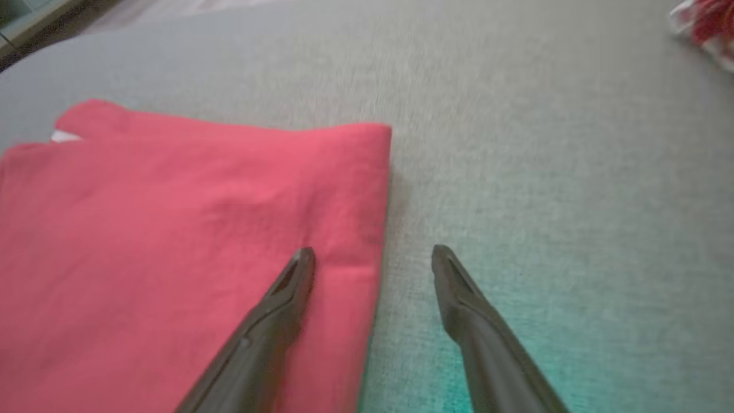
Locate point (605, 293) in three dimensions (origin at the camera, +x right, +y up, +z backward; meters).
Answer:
(0.083, -0.030, -0.095)

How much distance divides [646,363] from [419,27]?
0.218 metres

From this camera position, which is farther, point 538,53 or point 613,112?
point 538,53

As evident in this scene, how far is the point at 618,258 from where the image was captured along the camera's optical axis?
101 mm

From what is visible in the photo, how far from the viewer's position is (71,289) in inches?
4.14

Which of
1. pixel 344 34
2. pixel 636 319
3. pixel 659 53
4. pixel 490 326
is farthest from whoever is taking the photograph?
pixel 344 34

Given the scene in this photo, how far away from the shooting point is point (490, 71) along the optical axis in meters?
0.165

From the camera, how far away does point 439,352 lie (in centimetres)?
9.5

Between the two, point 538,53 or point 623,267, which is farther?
point 538,53

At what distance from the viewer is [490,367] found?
0.061 m

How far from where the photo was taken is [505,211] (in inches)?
4.59

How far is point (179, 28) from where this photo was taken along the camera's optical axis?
292mm

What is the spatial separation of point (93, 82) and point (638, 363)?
1.319ft

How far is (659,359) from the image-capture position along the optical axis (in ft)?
0.273

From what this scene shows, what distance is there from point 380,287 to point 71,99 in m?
0.314

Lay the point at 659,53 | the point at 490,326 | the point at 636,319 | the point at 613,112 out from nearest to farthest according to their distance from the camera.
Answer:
the point at 490,326, the point at 636,319, the point at 613,112, the point at 659,53

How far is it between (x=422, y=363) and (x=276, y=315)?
5.3 centimetres

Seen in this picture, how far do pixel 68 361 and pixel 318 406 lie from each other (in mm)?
92

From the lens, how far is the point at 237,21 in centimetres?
27.1

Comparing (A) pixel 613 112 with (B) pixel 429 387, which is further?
(A) pixel 613 112

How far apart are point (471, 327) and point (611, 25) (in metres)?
0.221

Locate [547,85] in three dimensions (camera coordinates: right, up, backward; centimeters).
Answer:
(9.4, 6.3, -15.3)

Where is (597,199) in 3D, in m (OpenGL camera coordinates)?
(0.092, 0.003, -0.114)
